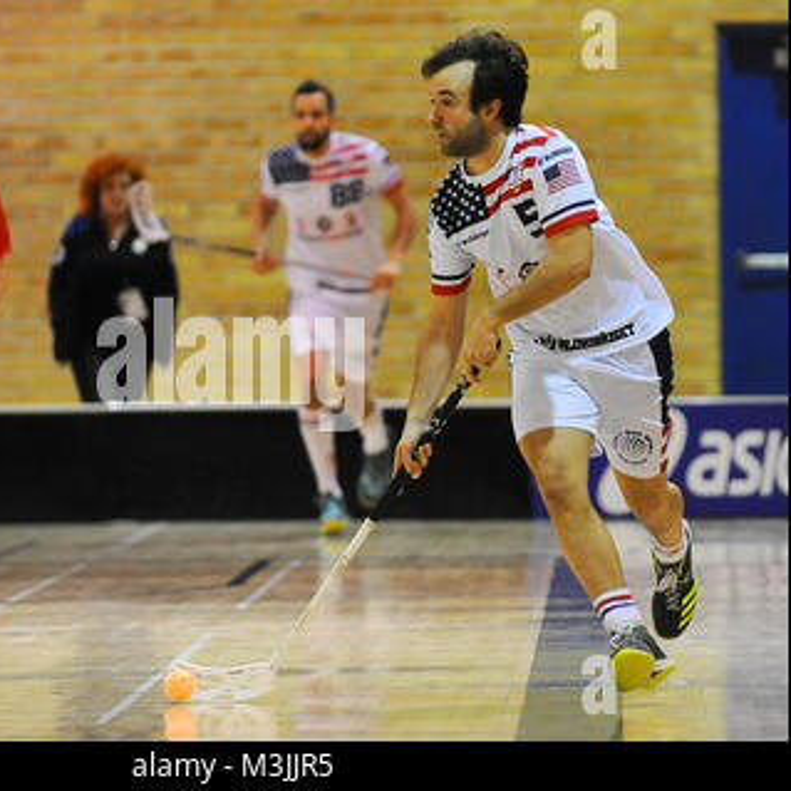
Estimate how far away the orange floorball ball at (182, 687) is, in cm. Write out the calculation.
Opposite edges: (180, 667), (180, 703)
True span: about 9.6 cm
Span in the image = 703 - 667 = 36 px
Focal length: about 4510 px
Depth = focal length * true span / span in the image = 4510 * 9.6 / 36 = 1202.7 cm
